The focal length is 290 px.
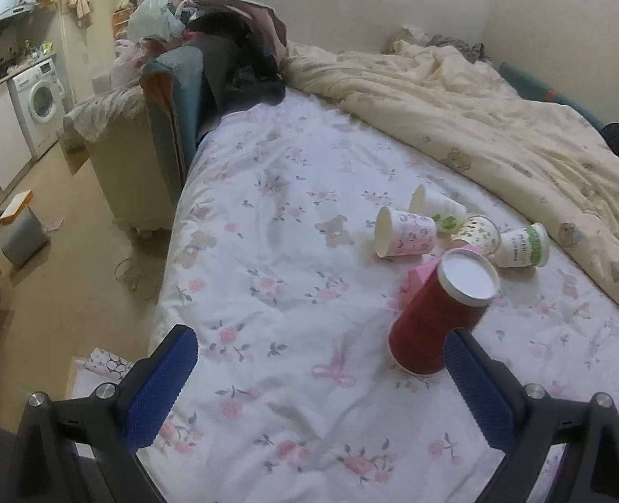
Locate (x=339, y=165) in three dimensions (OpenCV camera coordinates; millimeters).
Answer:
(58, -169, 550)

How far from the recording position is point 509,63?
1088mm

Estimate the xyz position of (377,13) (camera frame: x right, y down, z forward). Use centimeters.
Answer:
(35.7, -130.0, 116.7)

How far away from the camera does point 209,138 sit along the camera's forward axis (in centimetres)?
54.6

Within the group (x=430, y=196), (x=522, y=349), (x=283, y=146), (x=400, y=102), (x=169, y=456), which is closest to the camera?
(x=169, y=456)

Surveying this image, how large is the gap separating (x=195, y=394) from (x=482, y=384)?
24.5 cm

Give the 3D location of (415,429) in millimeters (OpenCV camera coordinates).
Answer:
(103, 177, 235)

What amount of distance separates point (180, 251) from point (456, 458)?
1.338ft

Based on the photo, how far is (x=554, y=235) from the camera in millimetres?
414

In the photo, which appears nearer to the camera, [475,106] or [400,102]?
[400,102]

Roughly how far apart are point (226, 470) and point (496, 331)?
0.35 m

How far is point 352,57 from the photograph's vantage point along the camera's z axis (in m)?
1.12

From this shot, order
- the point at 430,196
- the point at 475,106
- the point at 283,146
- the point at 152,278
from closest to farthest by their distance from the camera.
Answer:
the point at 430,196, the point at 283,146, the point at 475,106, the point at 152,278

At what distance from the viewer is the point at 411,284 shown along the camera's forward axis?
0.35 m

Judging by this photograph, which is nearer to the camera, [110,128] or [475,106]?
[110,128]

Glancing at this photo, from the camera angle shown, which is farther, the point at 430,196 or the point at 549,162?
the point at 549,162

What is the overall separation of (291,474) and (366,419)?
0.09 metres

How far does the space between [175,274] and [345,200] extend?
0.954 feet

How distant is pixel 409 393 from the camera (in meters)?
0.27

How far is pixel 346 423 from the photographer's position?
240mm

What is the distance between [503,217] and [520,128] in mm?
483

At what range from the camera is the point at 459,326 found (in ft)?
0.74

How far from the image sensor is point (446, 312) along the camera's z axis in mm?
225
